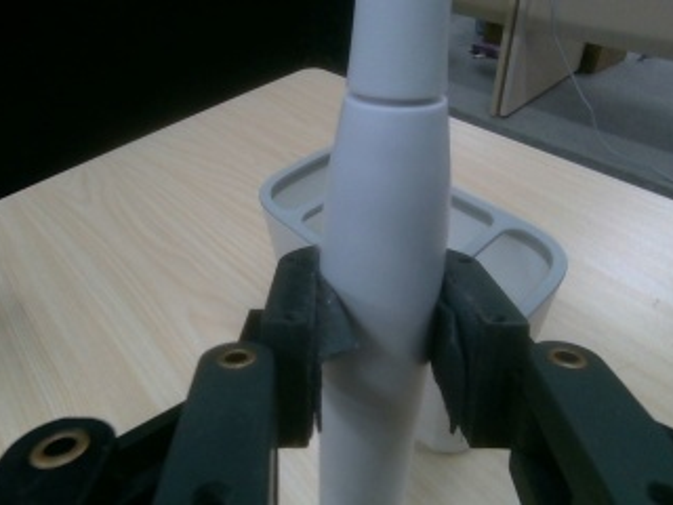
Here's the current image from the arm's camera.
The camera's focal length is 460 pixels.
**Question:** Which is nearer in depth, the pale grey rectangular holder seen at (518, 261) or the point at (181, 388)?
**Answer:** The pale grey rectangular holder seen at (518, 261)

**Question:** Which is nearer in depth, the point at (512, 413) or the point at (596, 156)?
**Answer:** The point at (512, 413)

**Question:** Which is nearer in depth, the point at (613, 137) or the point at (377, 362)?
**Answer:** The point at (377, 362)

